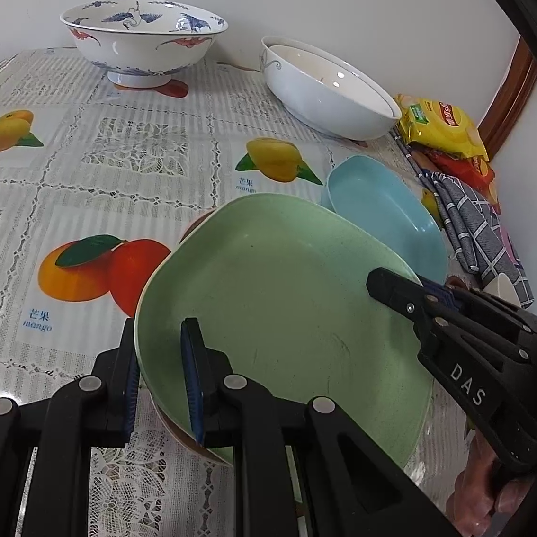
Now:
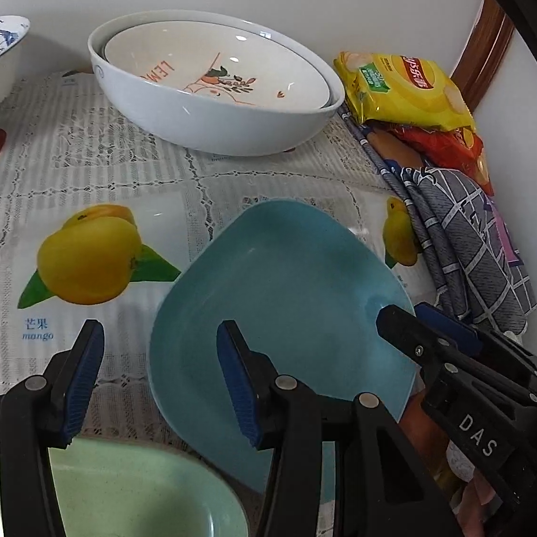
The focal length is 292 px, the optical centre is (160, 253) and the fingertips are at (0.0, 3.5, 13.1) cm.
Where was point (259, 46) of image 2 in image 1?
[351, 80]
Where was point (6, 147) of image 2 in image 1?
[191, 91]
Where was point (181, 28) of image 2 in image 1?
[308, 56]
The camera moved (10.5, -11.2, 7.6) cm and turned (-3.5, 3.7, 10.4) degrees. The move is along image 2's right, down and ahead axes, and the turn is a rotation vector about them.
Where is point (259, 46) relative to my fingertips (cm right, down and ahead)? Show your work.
Match in image 1: (351, 80)
Lens distortion: too large to triangulate
Depth by eye: about 21.8 cm
Right of the camera: about 9.6 cm
Down from the camera: about -20.2 cm
From the fingertips = (right, down, depth) - fingertips = (9.6, -20.2, 21.8) - (0.0, 3.5, 13.1) = (9.6, -23.7, 8.7) cm
Would closing now pinch that exact spot? no
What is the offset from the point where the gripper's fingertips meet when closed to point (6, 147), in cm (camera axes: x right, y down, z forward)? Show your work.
Match in image 1: (191, 91)
Lens distortion: too large to triangulate
Depth by eye: about 19.8 cm
Right of the camera: about -12.3 cm
Down from the camera: about -8.5 cm
From the fingertips = (right, down, depth) - fingertips = (-12.3, -8.5, 19.8) - (0.0, 3.5, 13.1) = (-12.3, -12.0, 6.7) cm
Would closing now pinch that exact spot? no
